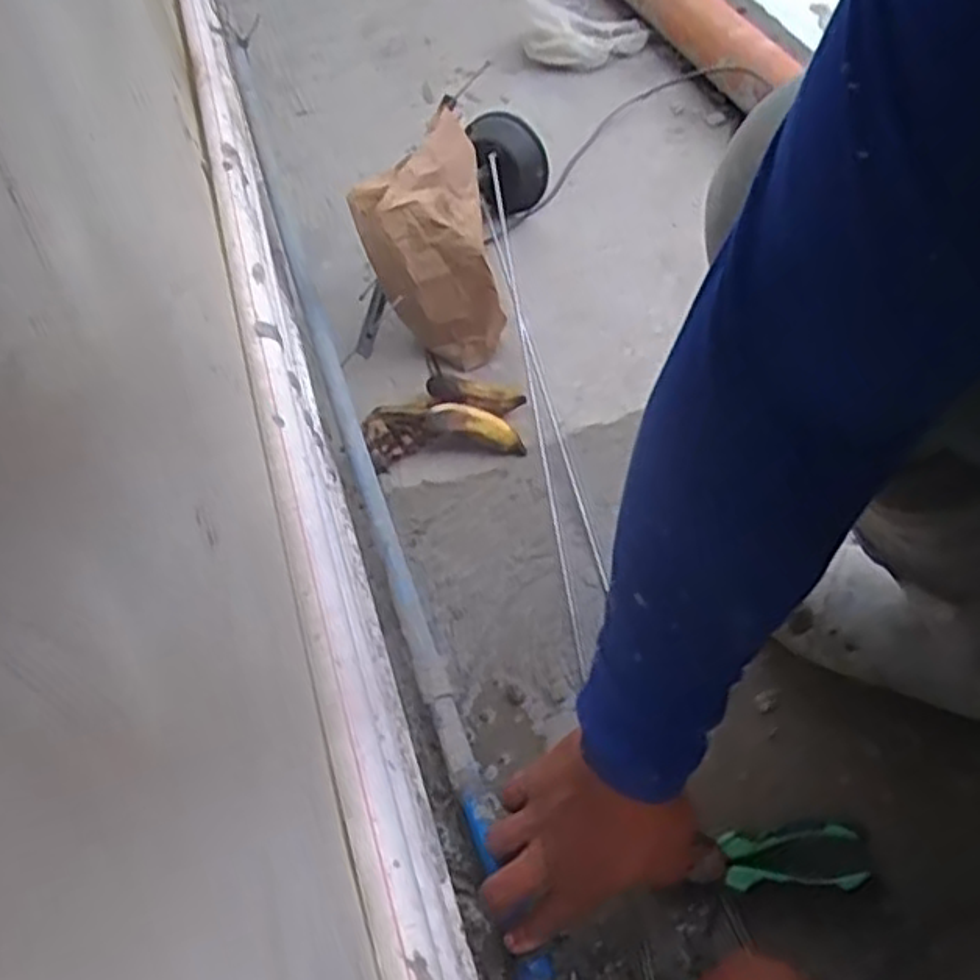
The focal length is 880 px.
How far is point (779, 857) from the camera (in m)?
0.622
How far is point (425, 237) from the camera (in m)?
0.841
